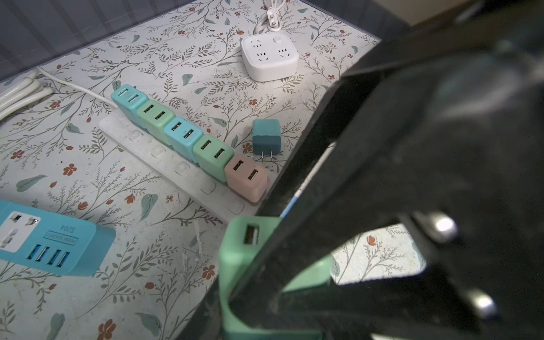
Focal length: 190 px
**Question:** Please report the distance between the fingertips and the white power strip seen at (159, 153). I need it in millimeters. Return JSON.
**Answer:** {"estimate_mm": 220}

